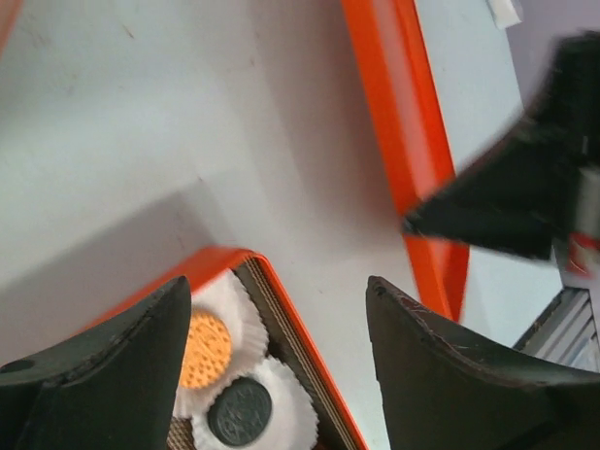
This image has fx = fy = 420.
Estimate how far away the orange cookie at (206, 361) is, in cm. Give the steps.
Real size ≈ 4.6 cm
Edges: (202, 387), (214, 316)
Size in the image = √((214 - 202)² + (387 - 316)²) = 72 px
Distance = focal length · real size / size in the image = 420 · 4.6 / 72 = 26.8 cm
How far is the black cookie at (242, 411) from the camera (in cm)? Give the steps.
Real size ≈ 4.5 cm
Edges: (217, 438), (266, 388)
Size in the image = √((266 - 217)² + (438 - 388)²) = 70 px
Distance = focal length · real size / size in the image = 420 · 4.5 / 70 = 27.0 cm
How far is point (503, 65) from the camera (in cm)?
48.8
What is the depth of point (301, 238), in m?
0.328
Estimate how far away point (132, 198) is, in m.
0.258
